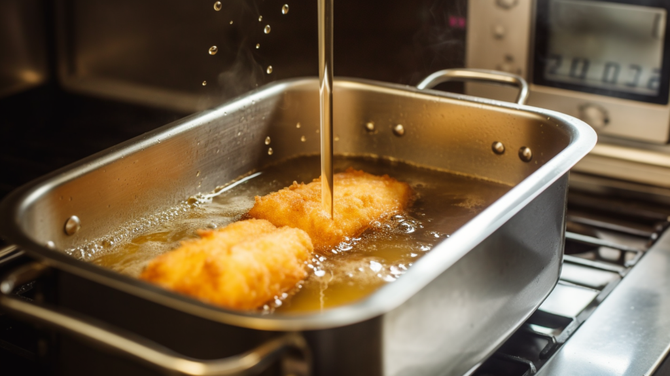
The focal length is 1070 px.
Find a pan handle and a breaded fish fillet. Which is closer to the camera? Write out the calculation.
Pan handle: at (478, 78), depth ≈ 96.2 cm
Breaded fish fillet: at (235, 264), depth ≈ 74.8 cm
Depths: 74.8 < 96.2
Closer: breaded fish fillet
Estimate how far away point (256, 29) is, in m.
1.167
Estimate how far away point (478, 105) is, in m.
0.955
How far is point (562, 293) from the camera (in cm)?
89.5
